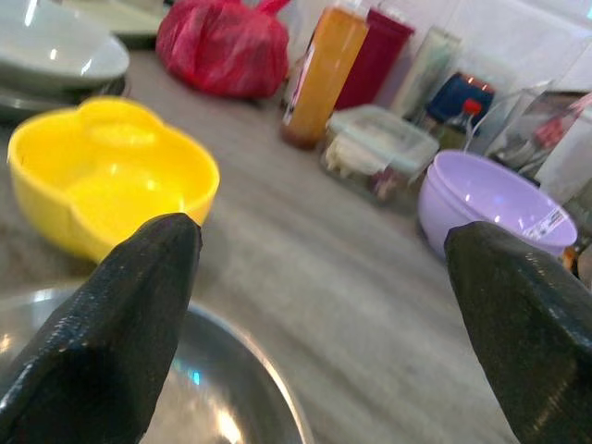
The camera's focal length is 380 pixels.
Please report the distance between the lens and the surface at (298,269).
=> Looks like 27.7 centimetres.
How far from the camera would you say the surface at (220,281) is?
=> 24.0 centimetres.
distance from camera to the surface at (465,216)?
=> About 31.7 centimetres from the camera.
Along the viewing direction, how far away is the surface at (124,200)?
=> It's about 24.0 centimetres away.
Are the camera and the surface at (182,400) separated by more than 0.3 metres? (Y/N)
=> N
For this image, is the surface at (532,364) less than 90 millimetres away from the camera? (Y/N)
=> Y
